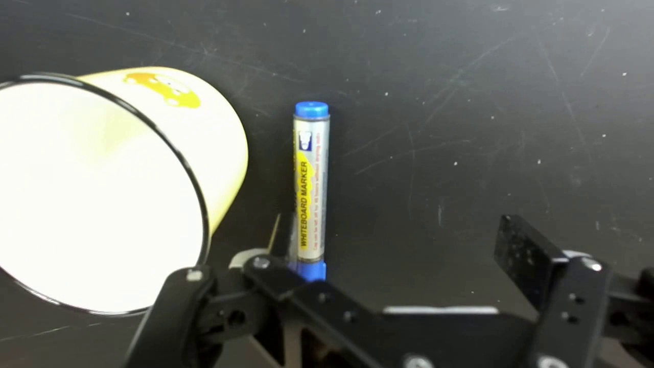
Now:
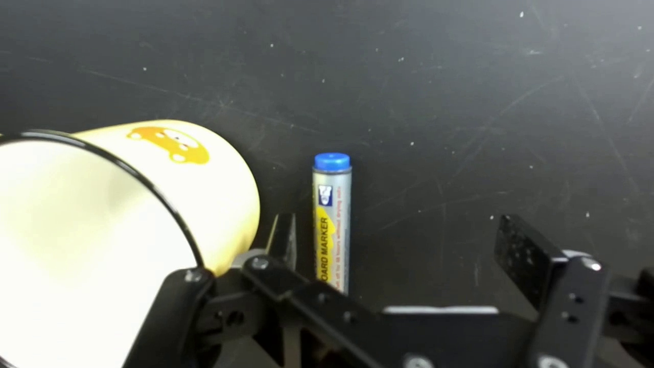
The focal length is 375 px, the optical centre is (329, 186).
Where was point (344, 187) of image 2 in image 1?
[323, 134]
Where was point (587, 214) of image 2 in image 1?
[539, 162]
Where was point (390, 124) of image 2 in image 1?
[366, 75]
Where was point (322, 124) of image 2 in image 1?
[302, 74]
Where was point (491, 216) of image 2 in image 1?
[455, 163]
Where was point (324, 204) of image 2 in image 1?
[304, 149]
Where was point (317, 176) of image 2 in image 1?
[297, 122]
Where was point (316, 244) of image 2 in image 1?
[296, 186]
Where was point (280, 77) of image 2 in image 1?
[263, 26]
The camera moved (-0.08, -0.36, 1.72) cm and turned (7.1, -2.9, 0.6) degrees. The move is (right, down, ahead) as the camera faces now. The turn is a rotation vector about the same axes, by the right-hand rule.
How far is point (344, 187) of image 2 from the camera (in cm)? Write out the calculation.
In image 1: (323, 134)
Lens distortion: small
Corrected for the turn = (323, 134) rotated by (-7.1, 2.9, -0.6) degrees = (342, 181)
Shift in y = 181 - 187 = -6 px, too small to triangulate
Depth by eye ≈ 17.6 cm
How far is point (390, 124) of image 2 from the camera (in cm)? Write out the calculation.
In image 1: (366, 75)
Lens distortion: small
Corrected for the turn = (366, 75) rotated by (-7.1, 2.9, -0.6) degrees = (383, 123)
Shift in x = 383 - 390 = -7 px, too small to triangulate
Depth by eye ≈ 18.3 cm
